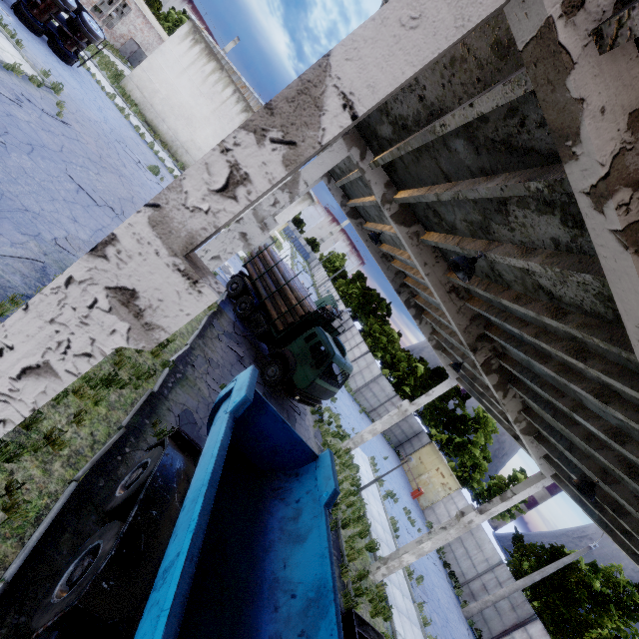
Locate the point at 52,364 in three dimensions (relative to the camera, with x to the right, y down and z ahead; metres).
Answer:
(-1.98, 0.34, 2.37)

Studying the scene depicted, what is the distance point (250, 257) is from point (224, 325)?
16.5 feet

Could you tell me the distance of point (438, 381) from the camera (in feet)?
109

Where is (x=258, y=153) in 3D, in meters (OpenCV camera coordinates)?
(-0.39, -1.06, 2.04)

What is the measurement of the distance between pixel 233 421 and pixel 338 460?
45.3 ft

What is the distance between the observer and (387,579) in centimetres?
1359

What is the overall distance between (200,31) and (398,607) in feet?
127

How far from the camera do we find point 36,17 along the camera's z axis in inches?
658

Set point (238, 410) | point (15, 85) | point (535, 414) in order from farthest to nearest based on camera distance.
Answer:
point (15, 85), point (535, 414), point (238, 410)

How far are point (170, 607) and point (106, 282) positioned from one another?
2703 millimetres

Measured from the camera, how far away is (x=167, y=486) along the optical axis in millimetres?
5223

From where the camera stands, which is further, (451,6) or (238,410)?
(238,410)

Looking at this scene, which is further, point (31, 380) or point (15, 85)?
point (15, 85)

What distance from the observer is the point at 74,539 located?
4.98m

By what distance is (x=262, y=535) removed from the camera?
5.73 metres

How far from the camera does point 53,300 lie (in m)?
2.22

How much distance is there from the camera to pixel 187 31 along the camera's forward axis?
2511cm

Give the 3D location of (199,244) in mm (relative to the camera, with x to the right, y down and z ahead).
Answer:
(-836, -524, 2221)

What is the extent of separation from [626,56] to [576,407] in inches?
287

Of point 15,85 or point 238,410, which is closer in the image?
point 238,410

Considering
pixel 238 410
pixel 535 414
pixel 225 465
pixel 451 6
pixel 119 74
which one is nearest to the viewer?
pixel 451 6

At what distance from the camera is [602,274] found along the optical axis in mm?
3480

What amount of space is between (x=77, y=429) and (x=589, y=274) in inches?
332
